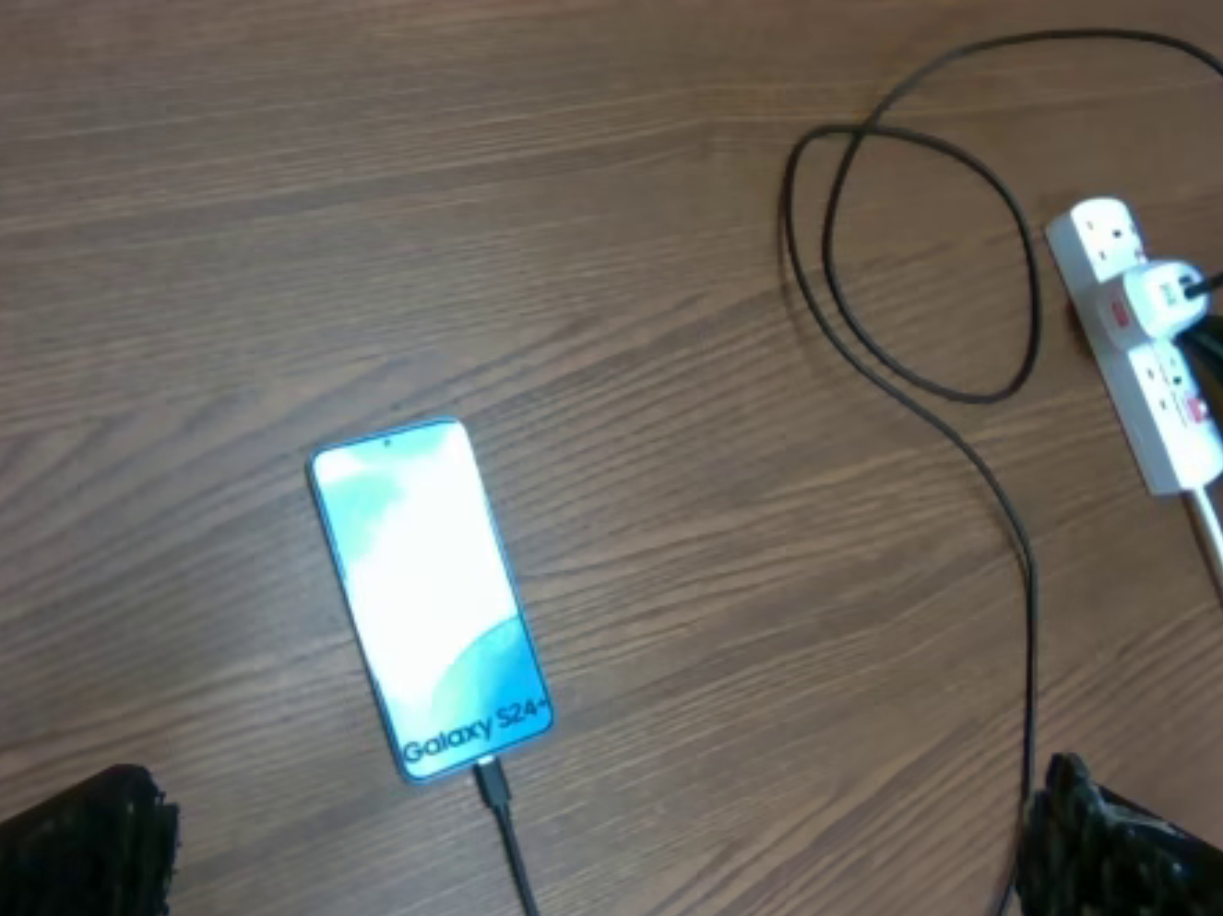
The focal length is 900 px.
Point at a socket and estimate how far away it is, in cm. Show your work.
Pixel: (1097, 244)
Opposite edges: (1100, 200), (1211, 481)
Apparent size = √((1211 - 1100)² + (481 - 200)²) = 302 px
Physical size ≈ 20.5 cm
Depth = focal length × physical size / apparent size = 900 × 20.5 / 302 = 61.1 cm
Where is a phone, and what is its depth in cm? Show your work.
Pixel: (421, 563)
Opposite edges: (381, 434), (481, 756)
Apparent size = √((481 - 381)² + (756 - 434)²) = 337 px
Physical size ≈ 15.6 cm
Depth = focal length × physical size / apparent size = 900 × 15.6 / 337 = 41.7 cm
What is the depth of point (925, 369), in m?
0.561
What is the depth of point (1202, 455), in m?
0.602
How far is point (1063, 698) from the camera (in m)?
0.554
